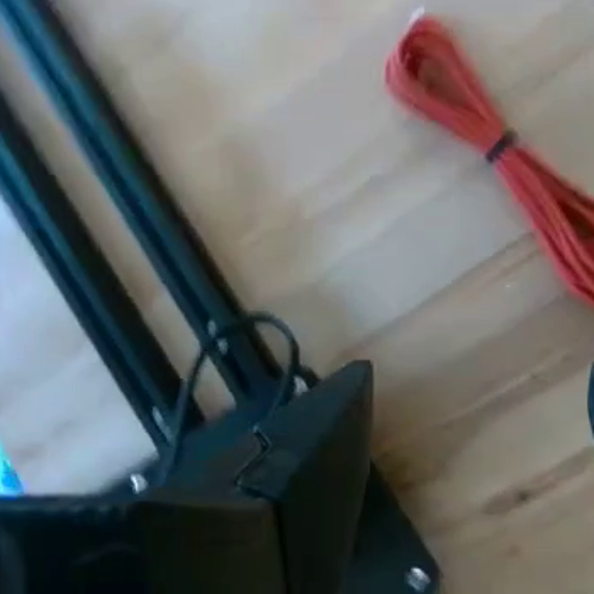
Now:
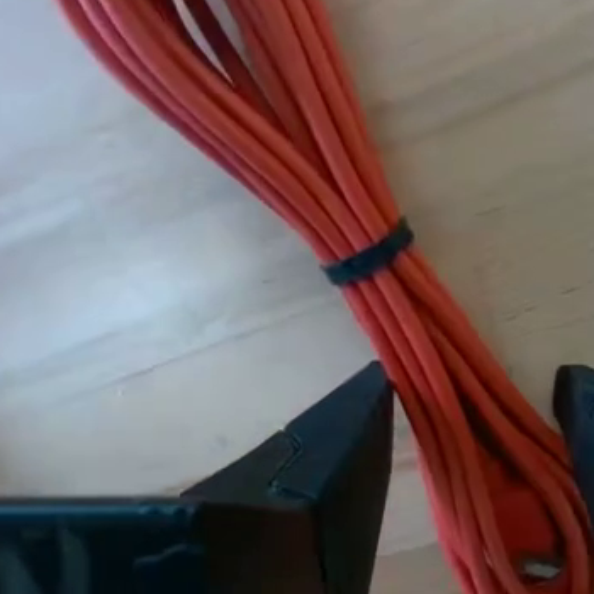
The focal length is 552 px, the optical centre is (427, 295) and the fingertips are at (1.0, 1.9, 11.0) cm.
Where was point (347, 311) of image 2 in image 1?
[500, 177]
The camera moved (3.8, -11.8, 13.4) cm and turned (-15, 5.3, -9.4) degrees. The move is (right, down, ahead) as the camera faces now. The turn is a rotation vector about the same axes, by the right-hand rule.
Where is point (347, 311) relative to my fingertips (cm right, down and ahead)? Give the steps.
Match in image 1: (500, 177)
Lens distortion: small
With the camera's turn undone = (500, 177) rotated by (15, -5.3, 9.4) degrees = (485, 27)
Disparity in y = 27 - 311 = -284 px
Pixels from centre = 27 - 295 = -268 px
Depth = (focal length · move down - pixels from centre · move ahead) / disparity = (552 · (-11.8) - (-268) · 13.4) / (-284) = (-6513.6 - (-3591.2)) / (-284) = -2922.4 / (-284) = 10.3 cm
Right of the camera = (x - centre x) · depth / focal length = (347 - 427) · 10.3 / 552 = -1.5 cm
Down from the camera = (y - centre y) · depth / focal length = (311 - 295) · 10.3 / 552 = 0.3 cm
From the fingertips = (right, down, depth) - fingertips = (-1.5, 0.3, 10.3) - (1.0, 1.9, 11.0) = (-2.5, -1.6, -0.7) cm
Would closing now pinch that exact spot? maybe
